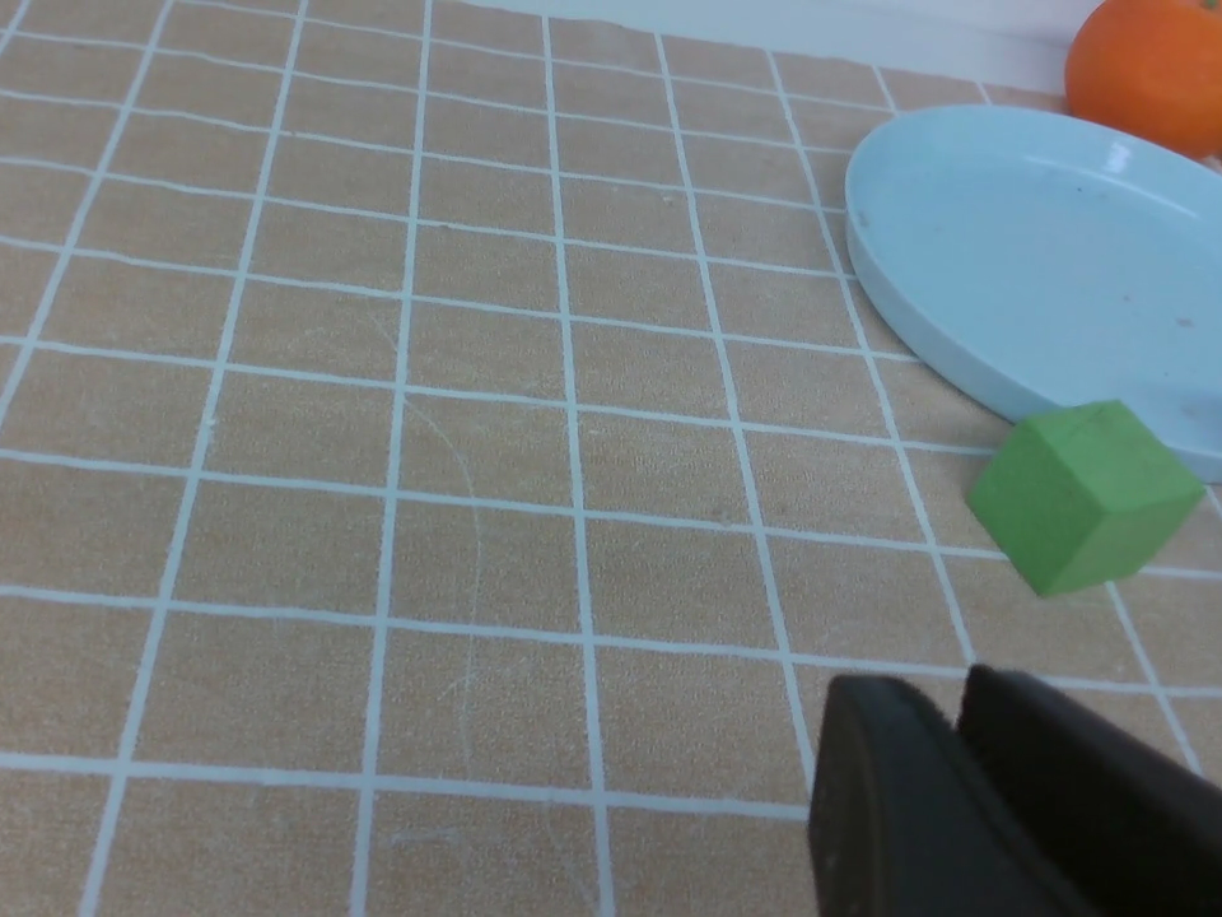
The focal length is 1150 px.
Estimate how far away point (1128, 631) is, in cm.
29.4
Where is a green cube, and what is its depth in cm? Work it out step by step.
Pixel: (1082, 494)
Edges: (1013, 562), (1148, 428)
Apparent span = √((1148 - 1013)² + (562 - 428)²) = 190 px
Actual span ≈ 4.7 cm
Depth = focal length × actual span / apparent span = 1150 × 4.7 / 190 = 28.4 cm
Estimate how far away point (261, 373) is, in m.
0.304
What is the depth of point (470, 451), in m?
0.298
